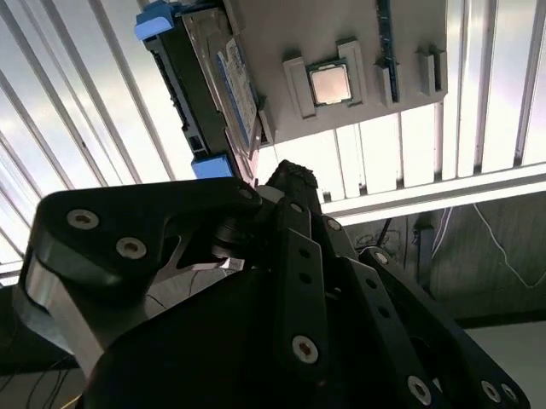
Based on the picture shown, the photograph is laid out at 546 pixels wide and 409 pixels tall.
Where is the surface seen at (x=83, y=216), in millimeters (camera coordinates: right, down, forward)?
(-41, 3, 74)

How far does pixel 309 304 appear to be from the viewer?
0.076 metres

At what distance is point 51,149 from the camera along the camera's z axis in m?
0.357

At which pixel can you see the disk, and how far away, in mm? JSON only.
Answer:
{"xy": [231, 77], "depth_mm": 215}

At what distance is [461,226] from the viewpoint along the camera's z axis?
140.3cm

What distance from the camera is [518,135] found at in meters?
0.337

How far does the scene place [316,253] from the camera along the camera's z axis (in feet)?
0.315

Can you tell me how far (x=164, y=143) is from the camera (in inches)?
13.75

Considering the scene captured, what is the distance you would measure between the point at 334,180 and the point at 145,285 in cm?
31.4

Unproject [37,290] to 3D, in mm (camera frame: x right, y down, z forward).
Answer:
(-52, 19, 74)

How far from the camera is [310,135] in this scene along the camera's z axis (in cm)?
34.1

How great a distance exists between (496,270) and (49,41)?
5.893ft

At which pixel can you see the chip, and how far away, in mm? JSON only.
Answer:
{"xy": [330, 83], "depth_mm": 295}

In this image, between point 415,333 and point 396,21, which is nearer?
point 415,333

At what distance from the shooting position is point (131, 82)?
12.53 inches

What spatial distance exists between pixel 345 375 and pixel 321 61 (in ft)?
0.901

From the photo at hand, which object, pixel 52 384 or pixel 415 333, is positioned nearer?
pixel 415 333

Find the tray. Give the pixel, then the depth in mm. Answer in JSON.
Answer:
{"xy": [290, 25], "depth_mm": 279}

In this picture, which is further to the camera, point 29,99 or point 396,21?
point 29,99

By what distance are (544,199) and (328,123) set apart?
1445 mm
